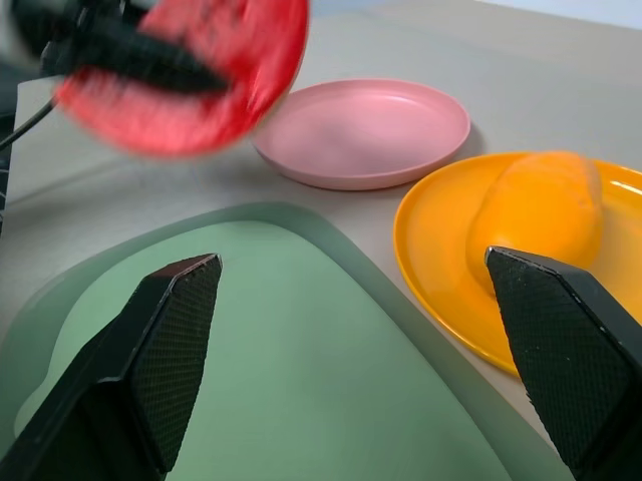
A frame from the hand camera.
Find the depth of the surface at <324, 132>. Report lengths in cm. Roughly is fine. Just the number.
38
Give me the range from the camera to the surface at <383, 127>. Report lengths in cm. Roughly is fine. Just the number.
38
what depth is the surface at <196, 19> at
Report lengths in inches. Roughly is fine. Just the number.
9
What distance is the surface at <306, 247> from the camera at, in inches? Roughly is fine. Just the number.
10
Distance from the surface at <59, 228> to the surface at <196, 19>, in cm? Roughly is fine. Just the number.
20
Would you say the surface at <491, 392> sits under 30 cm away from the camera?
Yes
